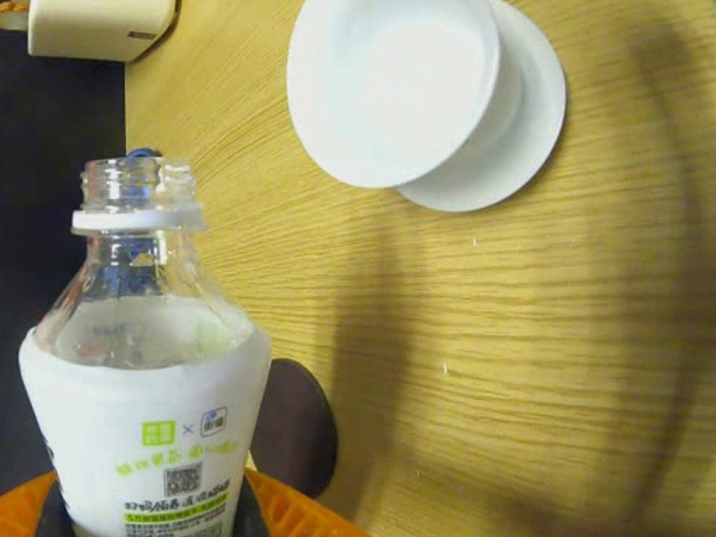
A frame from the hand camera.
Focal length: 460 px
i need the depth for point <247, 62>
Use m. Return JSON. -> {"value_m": 0.290}
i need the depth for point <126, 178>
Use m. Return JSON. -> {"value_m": 0.079}
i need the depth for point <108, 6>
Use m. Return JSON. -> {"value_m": 0.311}
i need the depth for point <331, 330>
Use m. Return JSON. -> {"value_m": 0.233}
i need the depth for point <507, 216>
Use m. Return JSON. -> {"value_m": 0.160}
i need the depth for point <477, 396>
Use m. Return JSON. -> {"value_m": 0.167}
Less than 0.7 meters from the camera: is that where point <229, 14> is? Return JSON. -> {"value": true}
